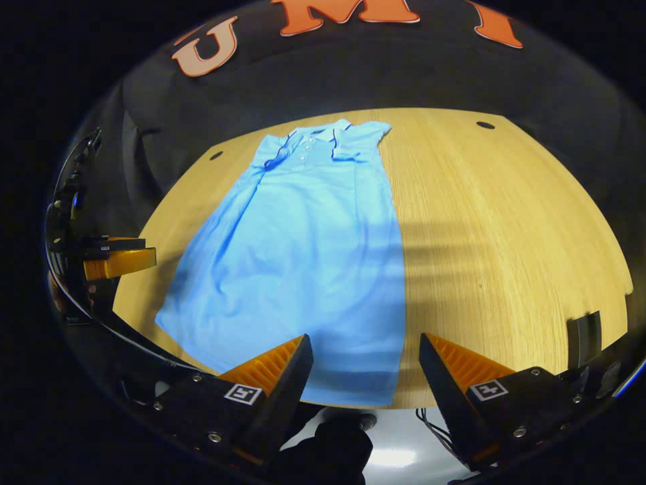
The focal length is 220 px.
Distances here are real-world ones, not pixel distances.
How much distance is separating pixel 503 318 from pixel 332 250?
0.206 m

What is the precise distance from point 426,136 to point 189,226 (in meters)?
0.526

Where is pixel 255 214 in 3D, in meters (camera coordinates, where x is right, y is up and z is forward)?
(-0.106, 0.049, 0.322)

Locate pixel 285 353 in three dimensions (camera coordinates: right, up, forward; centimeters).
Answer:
(-2.7, -8.0, 12.1)

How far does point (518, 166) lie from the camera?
0.798ft

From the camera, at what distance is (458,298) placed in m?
0.171

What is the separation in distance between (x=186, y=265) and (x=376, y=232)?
298 mm

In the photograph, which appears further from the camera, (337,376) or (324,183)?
(324,183)

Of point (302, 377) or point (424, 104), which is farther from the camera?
point (424, 104)

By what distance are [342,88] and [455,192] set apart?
1.664ft

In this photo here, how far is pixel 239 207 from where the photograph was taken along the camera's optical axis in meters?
0.339

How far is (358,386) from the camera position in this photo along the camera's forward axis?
14.8cm

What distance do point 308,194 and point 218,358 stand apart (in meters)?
0.281

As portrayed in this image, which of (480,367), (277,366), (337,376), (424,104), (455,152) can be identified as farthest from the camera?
(424,104)

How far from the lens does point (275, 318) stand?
21.2 cm

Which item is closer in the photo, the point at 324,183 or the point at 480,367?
the point at 480,367

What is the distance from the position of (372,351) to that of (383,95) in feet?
2.260

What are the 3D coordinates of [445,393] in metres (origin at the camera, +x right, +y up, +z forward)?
(0.057, -0.087, 0.069)

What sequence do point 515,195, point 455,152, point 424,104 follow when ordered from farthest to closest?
point 424,104
point 455,152
point 515,195

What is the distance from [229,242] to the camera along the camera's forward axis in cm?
29.9

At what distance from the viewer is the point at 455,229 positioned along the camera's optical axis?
216 millimetres

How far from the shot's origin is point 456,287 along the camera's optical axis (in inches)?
7.00

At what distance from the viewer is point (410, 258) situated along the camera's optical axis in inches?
8.40
